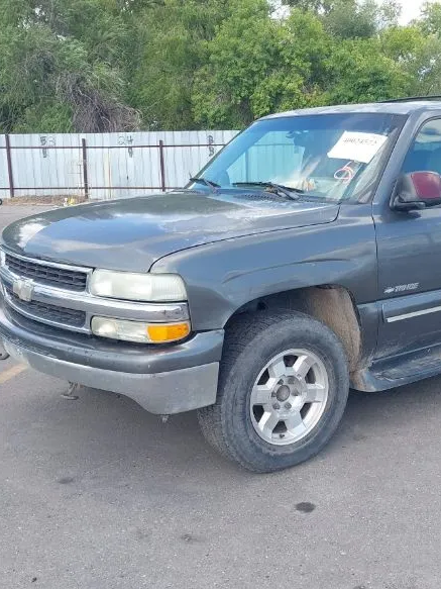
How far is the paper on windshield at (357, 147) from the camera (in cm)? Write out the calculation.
Edges: (327, 156), (387, 137)
Real span ≈ 37.8 cm
Apparent span = √((387 − 327)² + (156 − 137)²) = 63 px
Focal length ≈ 760 px
Depth = focal length × real span ÷ apparent span = 760 × 37.8 ÷ 63 = 456.0 cm
